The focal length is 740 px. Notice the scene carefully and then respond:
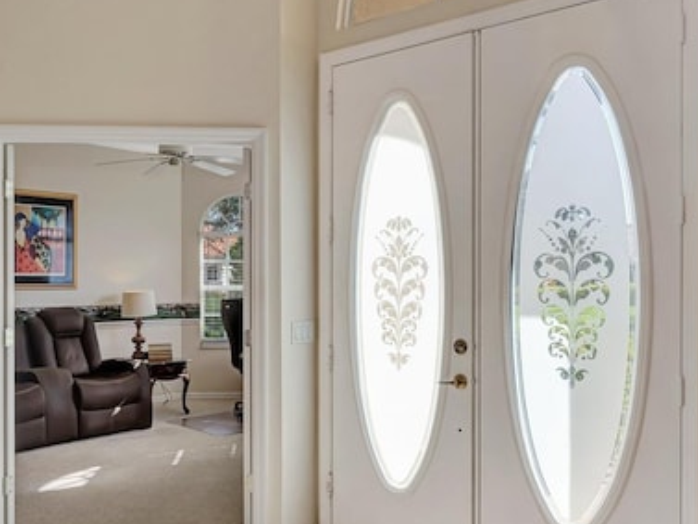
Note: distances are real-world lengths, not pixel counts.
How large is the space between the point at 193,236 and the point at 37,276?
1815 millimetres

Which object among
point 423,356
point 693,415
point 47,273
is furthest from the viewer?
point 47,273

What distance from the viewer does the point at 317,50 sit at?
12.6ft

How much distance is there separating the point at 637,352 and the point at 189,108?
232cm

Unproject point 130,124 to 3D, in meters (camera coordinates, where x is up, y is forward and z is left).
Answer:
(0.67, 3.60, 1.07)

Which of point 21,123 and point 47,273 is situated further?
point 47,273

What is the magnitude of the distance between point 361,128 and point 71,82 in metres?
1.43

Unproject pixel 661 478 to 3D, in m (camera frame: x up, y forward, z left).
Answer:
(-0.78, 2.69, -1.13)

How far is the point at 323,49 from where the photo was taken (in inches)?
150

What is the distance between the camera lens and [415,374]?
3443 millimetres

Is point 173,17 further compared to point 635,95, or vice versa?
point 173,17

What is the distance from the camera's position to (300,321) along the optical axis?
12.2 feet

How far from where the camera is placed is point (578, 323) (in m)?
2.93

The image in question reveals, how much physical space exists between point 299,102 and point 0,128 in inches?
56.8

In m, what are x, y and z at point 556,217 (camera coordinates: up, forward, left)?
(0.18, 2.98, -0.82)

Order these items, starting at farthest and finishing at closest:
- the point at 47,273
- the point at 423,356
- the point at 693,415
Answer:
the point at 47,273, the point at 423,356, the point at 693,415

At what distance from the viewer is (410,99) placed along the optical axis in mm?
3437

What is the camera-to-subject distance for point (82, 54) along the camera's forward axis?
11.8 feet

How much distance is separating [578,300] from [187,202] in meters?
6.35

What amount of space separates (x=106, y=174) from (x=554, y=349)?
20.4ft

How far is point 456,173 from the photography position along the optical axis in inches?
129

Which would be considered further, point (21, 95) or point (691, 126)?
point (21, 95)

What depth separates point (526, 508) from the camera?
302 centimetres
